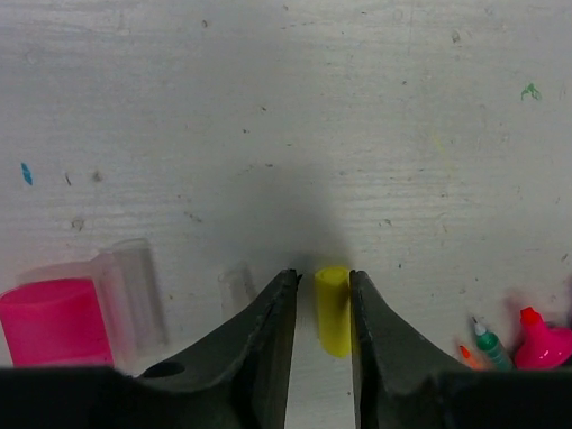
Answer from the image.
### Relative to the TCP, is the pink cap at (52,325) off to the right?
No.

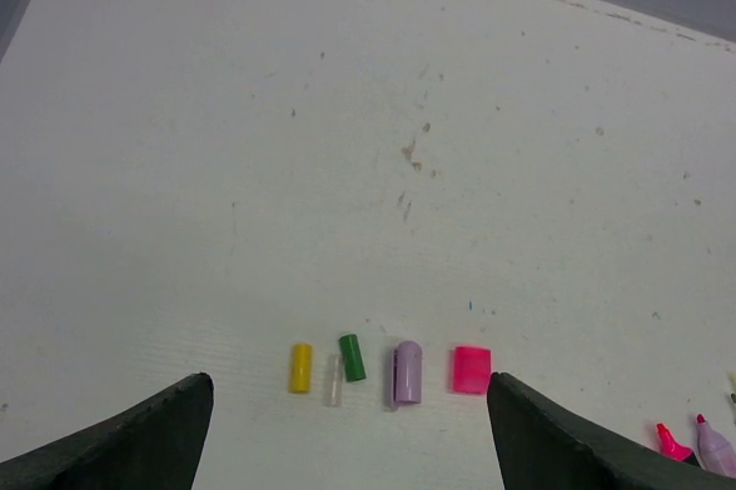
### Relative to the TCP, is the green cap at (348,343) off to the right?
No.

